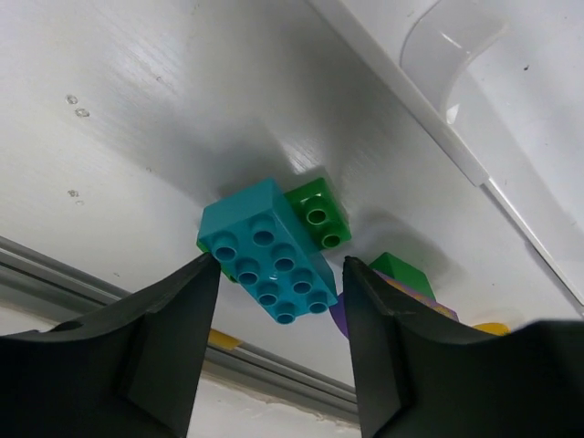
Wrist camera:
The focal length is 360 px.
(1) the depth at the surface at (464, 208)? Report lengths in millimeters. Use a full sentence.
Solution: The depth of the surface at (464, 208) is 166 millimeters.
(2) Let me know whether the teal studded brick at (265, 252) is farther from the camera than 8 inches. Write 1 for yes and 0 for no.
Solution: 0
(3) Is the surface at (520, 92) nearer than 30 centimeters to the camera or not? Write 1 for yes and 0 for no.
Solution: 1
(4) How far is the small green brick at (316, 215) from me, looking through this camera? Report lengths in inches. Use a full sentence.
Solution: The small green brick at (316, 215) lies at roughly 5.9 inches from the camera.
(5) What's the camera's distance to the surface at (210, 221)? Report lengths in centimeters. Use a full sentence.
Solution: The distance from the camera to the surface at (210, 221) is 13.5 centimeters.
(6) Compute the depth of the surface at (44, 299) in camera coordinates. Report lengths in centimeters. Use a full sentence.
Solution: The range from the camera to the surface at (44, 299) is 19.6 centimeters.
